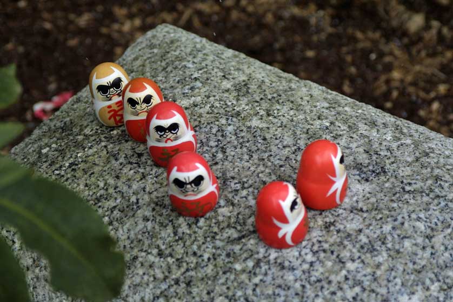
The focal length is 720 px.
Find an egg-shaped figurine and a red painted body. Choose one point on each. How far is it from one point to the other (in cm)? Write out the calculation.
Egg-shaped figurine: pixel (322, 175), depth ~ 40.6 cm
Red painted body: pixel (277, 212), depth ~ 39.2 cm
Gap across the image ~ 3.3 cm
Depth gap = 40.6 - 39.2 = 1.4 cm
Straight-line distance = sqrt(gap across the image**2 + depth gap**2) = sqrt(3.3**2 + 1.4**2) = 3.6 cm
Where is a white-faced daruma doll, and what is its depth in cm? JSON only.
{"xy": [108, 92], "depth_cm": 47.2}
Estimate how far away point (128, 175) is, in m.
0.458
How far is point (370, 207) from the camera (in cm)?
42.6
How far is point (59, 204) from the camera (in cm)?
31.7
